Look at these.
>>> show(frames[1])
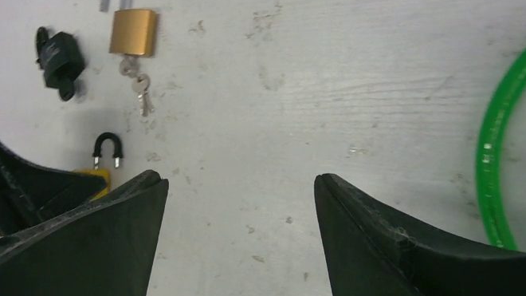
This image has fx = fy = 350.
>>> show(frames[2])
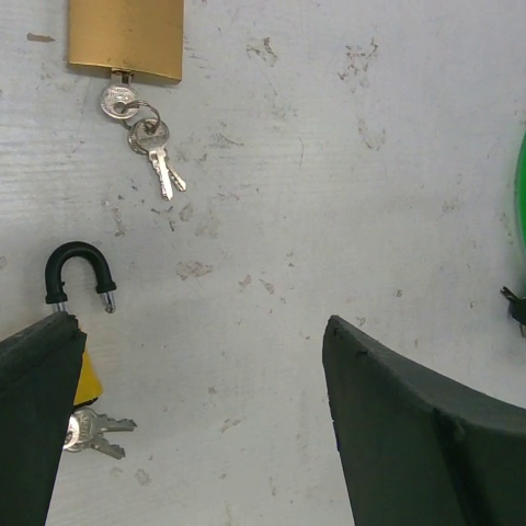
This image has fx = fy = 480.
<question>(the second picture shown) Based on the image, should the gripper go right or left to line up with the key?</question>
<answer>left</answer>
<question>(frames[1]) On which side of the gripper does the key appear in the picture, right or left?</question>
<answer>left</answer>
